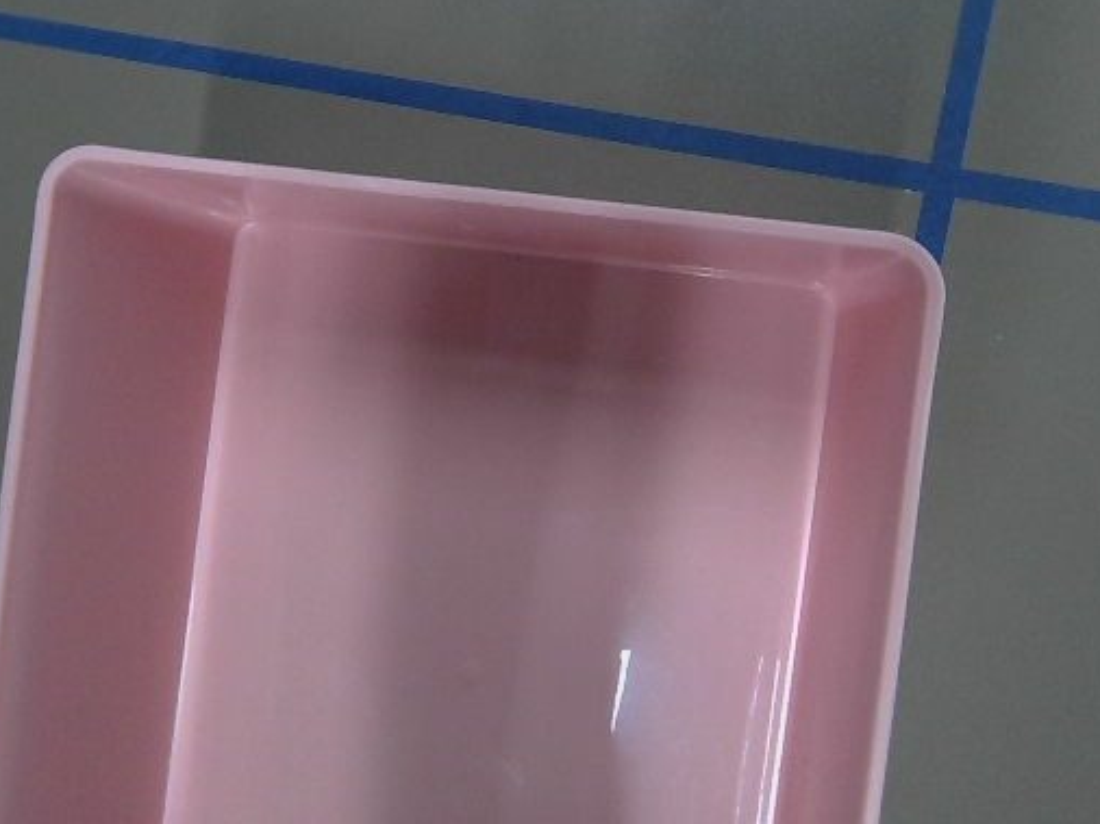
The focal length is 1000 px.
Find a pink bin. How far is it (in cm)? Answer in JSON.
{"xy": [429, 503], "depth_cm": 37.0}
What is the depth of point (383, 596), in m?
0.37
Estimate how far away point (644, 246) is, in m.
0.32
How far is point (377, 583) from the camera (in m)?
0.37
